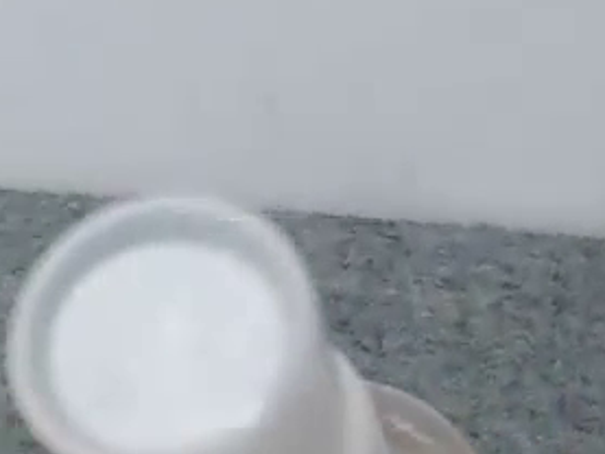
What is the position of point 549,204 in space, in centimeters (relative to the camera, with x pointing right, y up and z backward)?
(10.1, 0.9, -40.1)

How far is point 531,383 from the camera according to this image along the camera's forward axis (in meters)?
0.34

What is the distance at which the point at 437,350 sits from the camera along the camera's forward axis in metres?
0.35

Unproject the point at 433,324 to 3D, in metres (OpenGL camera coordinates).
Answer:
(0.048, -0.036, -0.360)

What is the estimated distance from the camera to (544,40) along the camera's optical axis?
34.9 centimetres

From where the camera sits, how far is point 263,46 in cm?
38.2

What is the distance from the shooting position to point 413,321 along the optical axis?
0.36m

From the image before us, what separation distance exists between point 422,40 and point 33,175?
199 millimetres

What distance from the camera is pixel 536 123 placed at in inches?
14.76

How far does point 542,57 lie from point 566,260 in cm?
7.8

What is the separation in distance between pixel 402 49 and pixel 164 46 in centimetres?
9.6

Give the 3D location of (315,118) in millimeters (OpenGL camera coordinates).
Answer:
(5, 43, -400)

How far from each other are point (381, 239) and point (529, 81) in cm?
8.4

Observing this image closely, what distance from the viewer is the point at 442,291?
37.3 cm

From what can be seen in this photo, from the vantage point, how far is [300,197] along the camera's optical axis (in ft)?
1.42

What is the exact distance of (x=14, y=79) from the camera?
42.9cm

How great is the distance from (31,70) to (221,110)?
8.3 cm

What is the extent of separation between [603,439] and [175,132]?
0.713ft
